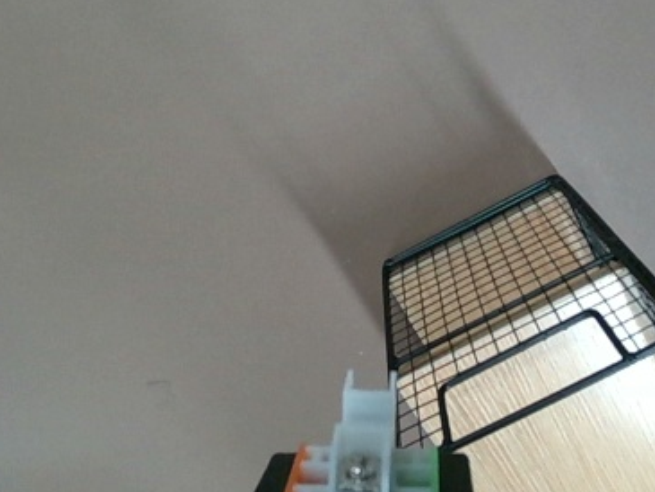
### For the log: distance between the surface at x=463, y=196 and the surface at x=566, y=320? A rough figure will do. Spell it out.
twenty centimetres

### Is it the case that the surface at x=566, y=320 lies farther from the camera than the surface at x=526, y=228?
no

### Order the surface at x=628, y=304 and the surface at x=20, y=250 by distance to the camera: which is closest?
the surface at x=628, y=304

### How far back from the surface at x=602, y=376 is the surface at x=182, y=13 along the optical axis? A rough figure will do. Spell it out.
twenty centimetres

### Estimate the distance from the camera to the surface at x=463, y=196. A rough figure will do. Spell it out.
fifty-four centimetres

